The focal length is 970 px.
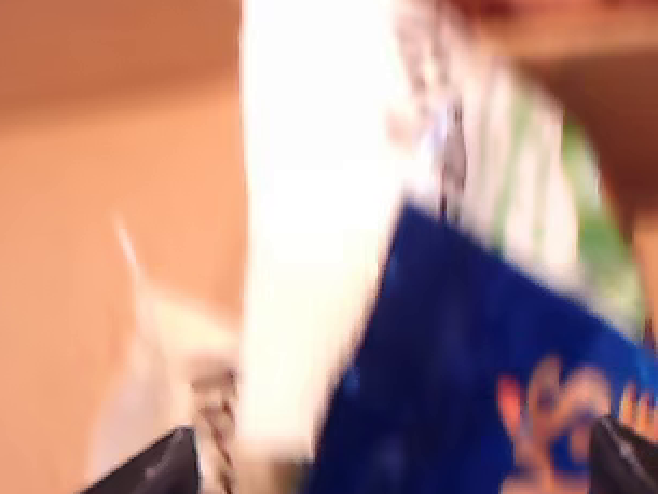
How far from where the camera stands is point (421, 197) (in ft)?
0.616

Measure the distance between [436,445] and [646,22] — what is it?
0.128 meters

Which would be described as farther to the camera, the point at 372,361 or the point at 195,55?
the point at 195,55

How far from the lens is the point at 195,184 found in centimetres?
25.1

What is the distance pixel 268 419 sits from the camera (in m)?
0.160

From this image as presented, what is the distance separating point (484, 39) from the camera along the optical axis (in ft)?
0.805

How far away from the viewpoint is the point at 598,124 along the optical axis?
26.2cm

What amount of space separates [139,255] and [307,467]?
106 mm

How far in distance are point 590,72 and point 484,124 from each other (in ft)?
0.180

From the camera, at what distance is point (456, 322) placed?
179 mm

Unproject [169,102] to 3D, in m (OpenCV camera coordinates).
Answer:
(-0.043, -0.039, 0.262)

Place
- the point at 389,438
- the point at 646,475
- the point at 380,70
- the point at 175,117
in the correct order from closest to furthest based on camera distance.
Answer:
the point at 646,475 → the point at 389,438 → the point at 380,70 → the point at 175,117

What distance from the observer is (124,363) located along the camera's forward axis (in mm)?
235

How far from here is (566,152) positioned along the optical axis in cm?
20.7

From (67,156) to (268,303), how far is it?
0.123m

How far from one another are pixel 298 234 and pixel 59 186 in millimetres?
114

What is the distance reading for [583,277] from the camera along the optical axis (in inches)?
7.52

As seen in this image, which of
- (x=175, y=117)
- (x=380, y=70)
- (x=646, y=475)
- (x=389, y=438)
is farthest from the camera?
(x=175, y=117)

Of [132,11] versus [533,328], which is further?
[132,11]

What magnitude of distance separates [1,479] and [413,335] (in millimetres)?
116

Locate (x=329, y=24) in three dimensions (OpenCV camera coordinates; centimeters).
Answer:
(0.0, -4.7, 20.7)

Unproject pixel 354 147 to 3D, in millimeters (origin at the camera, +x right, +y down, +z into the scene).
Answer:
(5, -19, 190)

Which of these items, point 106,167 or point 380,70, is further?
point 106,167
